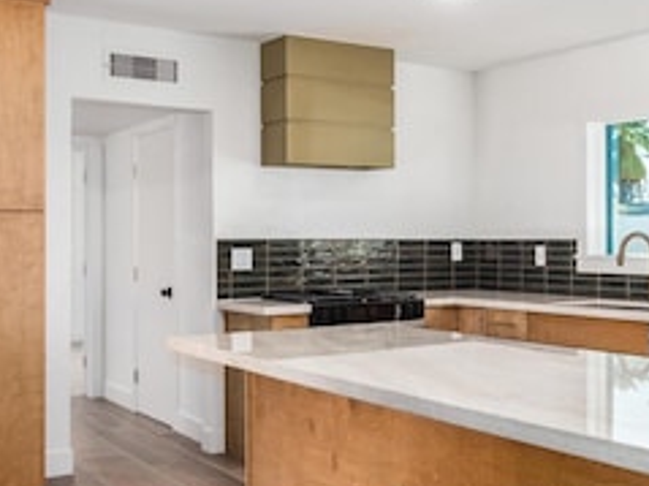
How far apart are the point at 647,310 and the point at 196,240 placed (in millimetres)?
2630

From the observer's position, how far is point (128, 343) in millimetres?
6825

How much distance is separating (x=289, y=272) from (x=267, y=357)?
315 cm

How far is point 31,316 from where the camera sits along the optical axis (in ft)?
14.8

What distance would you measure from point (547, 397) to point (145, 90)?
388 centimetres

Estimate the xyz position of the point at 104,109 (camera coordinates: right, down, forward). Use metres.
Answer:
(-1.28, -0.79, 5.91)

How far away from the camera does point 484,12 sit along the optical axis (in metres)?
4.74

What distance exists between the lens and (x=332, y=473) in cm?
297

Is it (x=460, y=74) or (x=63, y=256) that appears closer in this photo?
(x=63, y=256)

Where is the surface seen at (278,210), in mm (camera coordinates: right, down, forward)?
(-254, -194, 5743)

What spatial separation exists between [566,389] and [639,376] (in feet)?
1.00

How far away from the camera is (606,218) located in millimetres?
5513

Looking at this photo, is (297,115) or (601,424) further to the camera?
(297,115)

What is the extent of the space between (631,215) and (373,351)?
10.4ft

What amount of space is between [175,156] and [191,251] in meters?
0.61

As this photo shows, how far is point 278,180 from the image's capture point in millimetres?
5734

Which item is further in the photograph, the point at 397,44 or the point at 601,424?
the point at 397,44

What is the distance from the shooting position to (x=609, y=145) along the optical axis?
18.1 ft

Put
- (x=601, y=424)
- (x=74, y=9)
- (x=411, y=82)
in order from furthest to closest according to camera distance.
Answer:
(x=411, y=82) → (x=74, y=9) → (x=601, y=424)

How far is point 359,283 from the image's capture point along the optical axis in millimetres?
6000

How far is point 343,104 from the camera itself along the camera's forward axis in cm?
559

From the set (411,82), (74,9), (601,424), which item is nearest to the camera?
(601,424)

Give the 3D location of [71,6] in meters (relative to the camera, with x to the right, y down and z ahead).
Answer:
(-1.22, -1.17, 4.93)
